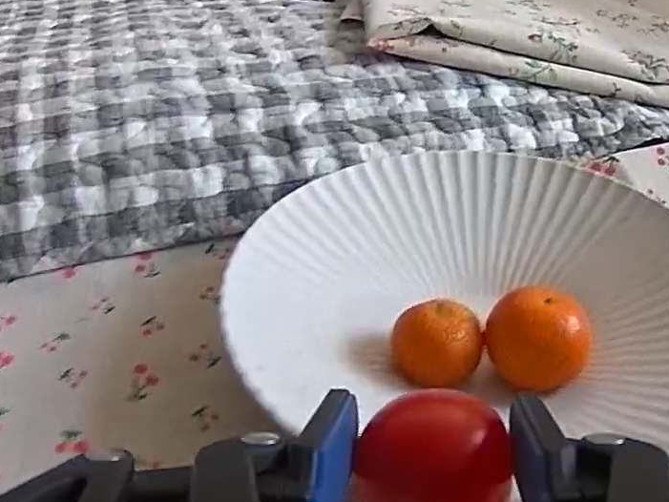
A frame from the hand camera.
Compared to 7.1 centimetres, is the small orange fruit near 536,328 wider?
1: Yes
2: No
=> 2
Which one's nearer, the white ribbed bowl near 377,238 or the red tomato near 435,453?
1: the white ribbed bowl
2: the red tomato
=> 2
